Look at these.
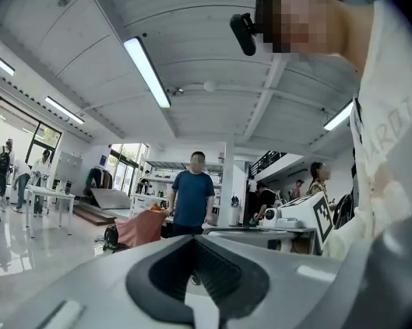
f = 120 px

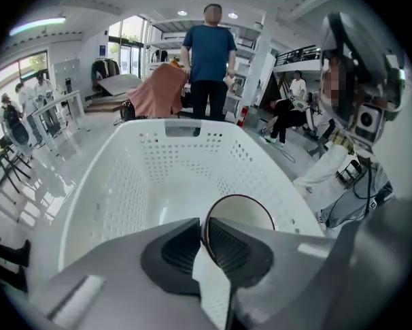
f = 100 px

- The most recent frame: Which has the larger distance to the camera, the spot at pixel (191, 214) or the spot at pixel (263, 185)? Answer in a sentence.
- Depth comparison of the spot at pixel (191, 214) and the spot at pixel (263, 185): the farther is the spot at pixel (191, 214).
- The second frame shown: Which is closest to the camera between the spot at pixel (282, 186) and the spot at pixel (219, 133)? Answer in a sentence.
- Of the spot at pixel (282, 186) and the spot at pixel (219, 133), the shallower in depth is the spot at pixel (282, 186).
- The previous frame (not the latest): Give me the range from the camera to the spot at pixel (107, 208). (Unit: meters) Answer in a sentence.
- The estimated depth of the spot at pixel (107, 208) from the camera is 2.87 m.
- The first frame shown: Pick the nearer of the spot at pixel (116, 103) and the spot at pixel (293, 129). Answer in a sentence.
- Between the spot at pixel (293, 129) and the spot at pixel (116, 103), the nearer to the camera turns out to be the spot at pixel (116, 103).
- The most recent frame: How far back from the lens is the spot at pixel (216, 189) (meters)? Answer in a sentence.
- Seen from the camera, the spot at pixel (216, 189) lies at a depth of 0.34 m.
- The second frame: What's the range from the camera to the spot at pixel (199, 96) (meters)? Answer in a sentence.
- The picture puts the spot at pixel (199, 96) at a depth of 1.11 m.
